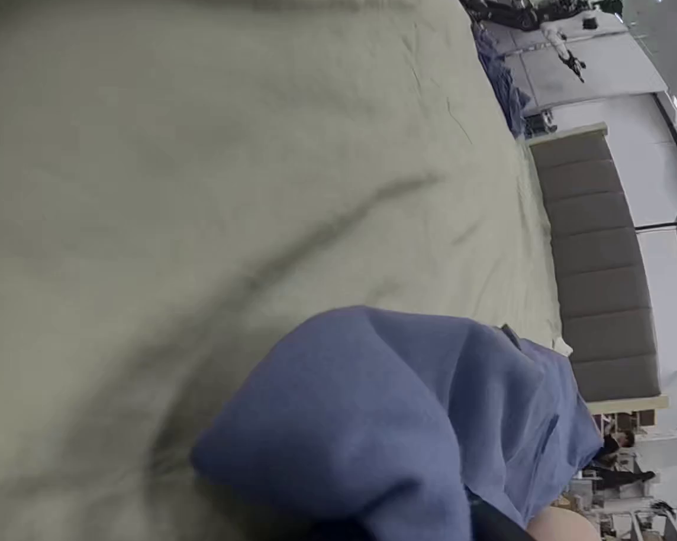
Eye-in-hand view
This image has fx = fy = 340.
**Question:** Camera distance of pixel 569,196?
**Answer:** about 109.9 centimeters

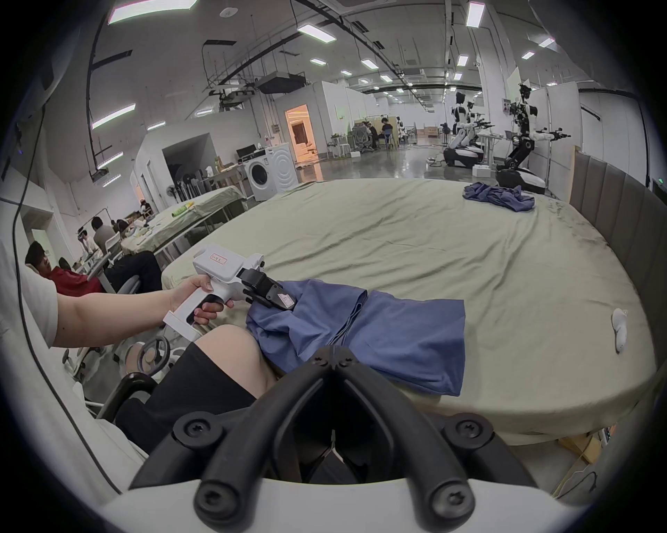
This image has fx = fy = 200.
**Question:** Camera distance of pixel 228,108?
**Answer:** about 519.6 centimeters

